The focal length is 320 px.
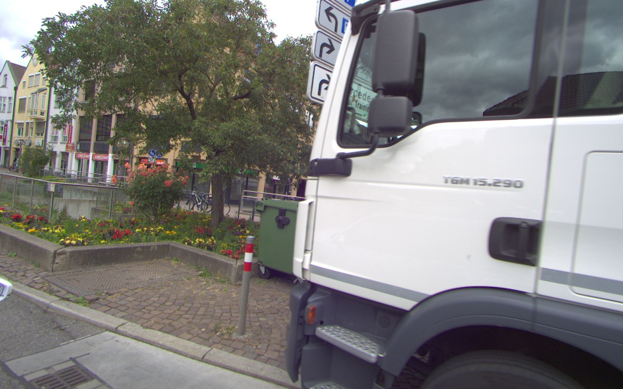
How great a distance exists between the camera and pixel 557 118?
1.31 metres

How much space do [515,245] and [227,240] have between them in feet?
20.4

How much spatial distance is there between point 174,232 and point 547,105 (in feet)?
23.0

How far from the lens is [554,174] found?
1330 millimetres

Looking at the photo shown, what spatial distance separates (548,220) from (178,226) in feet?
26.0

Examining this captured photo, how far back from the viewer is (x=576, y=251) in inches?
50.4

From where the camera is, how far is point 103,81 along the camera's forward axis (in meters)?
5.53

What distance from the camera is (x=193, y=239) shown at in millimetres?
6662

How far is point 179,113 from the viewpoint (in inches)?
252

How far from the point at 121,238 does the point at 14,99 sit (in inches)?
2335

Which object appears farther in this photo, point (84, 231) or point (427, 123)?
point (84, 231)

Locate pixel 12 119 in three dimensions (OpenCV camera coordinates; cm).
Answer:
(-4403, -1176, 4690)

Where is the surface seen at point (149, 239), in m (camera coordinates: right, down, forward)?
(-3.15, 0.66, 6.16)

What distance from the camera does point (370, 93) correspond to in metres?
1.66

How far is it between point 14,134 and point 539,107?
63.4 metres

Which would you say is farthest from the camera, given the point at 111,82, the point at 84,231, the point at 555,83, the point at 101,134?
the point at 101,134

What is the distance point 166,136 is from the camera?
6117 millimetres

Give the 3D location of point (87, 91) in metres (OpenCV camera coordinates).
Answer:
(-5.28, -2.52, 7.51)

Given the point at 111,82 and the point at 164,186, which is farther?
the point at 164,186

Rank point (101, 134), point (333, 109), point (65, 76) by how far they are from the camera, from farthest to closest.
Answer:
point (101, 134) > point (65, 76) > point (333, 109)

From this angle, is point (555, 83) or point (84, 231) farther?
point (84, 231)

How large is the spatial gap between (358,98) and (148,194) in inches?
282

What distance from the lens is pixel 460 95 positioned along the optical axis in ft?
4.83
